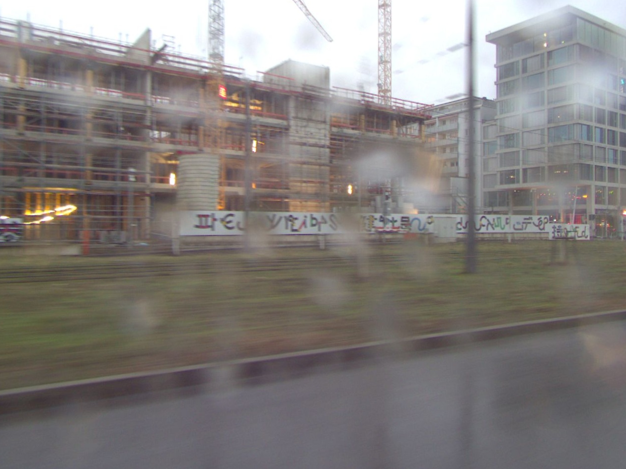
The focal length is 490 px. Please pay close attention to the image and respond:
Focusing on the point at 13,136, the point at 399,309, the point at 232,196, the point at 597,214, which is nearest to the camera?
the point at 399,309

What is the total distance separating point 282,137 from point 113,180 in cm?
1992

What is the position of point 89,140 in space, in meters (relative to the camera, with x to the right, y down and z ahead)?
(-19.92, -8.00, 41.67)

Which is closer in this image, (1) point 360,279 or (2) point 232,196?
(1) point 360,279

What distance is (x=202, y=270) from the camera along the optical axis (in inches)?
652

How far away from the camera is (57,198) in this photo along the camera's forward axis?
4473 centimetres

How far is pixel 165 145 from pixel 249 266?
3192 cm

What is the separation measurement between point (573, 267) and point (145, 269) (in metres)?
14.1

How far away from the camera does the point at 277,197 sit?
51.7 metres

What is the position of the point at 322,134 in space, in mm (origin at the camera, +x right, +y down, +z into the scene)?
(946, -11269, 57253)

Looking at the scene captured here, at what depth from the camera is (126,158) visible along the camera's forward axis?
159 feet

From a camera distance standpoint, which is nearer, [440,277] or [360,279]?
[360,279]

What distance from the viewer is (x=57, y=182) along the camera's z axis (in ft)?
132

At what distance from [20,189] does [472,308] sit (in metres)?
39.0

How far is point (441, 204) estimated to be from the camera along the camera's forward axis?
7658 centimetres

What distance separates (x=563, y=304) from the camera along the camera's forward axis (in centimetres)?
844

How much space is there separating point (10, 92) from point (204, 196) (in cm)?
1790

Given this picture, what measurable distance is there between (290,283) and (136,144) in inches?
1438

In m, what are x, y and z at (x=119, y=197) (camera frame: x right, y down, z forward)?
(-21.14, -3.89, 51.48)

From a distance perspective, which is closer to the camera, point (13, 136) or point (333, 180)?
point (13, 136)

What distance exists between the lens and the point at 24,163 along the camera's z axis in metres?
37.0

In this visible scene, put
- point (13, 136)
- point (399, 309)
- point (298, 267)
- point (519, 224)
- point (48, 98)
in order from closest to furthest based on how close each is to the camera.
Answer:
point (399, 309) < point (298, 267) < point (13, 136) < point (48, 98) < point (519, 224)

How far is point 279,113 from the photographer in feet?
177
